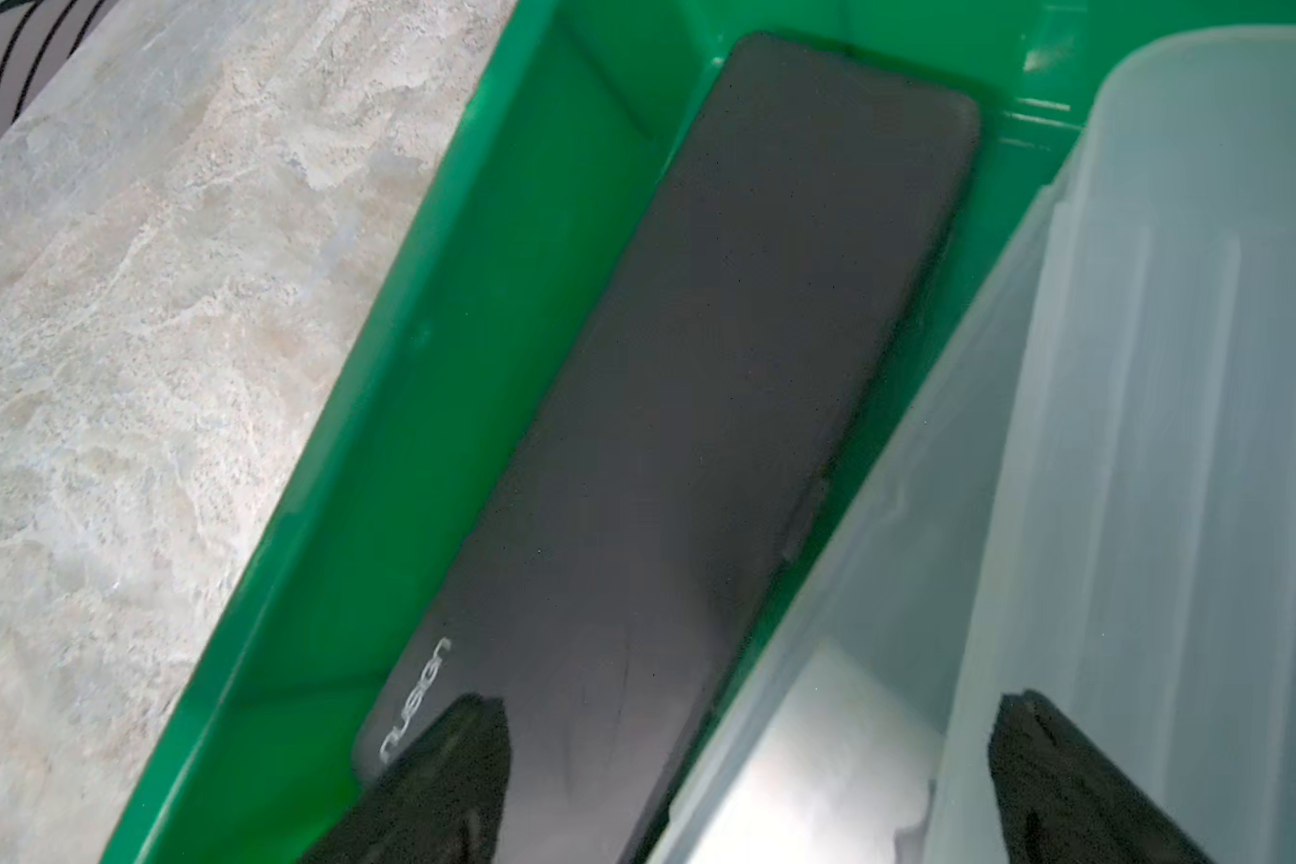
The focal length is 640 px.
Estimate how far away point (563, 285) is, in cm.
17.0
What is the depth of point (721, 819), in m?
0.130
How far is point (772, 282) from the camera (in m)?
0.153
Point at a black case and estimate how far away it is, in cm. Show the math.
Pixel: (654, 500)
Opposite edges: (540, 406), (798, 545)
Size in pixels = √((798 − 540)² + (545 − 406)²) = 293 px
Actual size ≈ 7.1 cm
Depth = focal length × actual size ÷ size in pixels = 640 × 7.1 ÷ 293 = 15.5 cm
